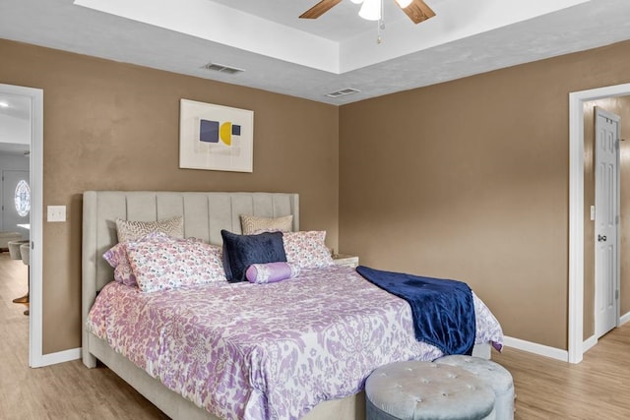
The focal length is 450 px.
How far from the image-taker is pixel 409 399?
1989 millimetres

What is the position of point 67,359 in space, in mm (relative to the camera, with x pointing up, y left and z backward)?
(-1192, 1972, -3592)

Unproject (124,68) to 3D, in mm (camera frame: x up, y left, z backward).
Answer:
(1203, 1616, -3826)

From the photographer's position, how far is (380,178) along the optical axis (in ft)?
16.7

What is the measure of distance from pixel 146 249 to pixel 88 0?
5.30ft

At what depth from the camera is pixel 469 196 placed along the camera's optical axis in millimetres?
4258

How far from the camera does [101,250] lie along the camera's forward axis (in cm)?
354

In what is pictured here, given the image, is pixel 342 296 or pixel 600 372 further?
pixel 600 372

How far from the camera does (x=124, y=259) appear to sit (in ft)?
10.8

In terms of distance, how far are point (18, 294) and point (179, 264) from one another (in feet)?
13.2

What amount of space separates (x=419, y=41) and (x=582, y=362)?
285 cm

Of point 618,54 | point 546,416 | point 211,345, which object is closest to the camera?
point 211,345

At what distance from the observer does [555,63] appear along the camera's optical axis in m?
3.66

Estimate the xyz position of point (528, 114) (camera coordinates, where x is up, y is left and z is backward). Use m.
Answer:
(0.81, -1.82, -3.85)

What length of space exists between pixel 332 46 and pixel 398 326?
106 inches

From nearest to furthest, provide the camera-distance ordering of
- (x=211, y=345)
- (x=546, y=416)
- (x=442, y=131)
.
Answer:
(x=211, y=345), (x=546, y=416), (x=442, y=131)

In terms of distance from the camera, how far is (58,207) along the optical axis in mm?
3523

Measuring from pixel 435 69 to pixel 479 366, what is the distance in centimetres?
260

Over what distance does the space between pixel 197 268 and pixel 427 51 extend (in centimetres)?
242

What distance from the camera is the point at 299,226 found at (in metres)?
5.16

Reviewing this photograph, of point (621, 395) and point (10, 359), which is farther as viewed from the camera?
point (10, 359)

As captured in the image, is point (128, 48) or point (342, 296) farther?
point (128, 48)

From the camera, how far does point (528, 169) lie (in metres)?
3.86
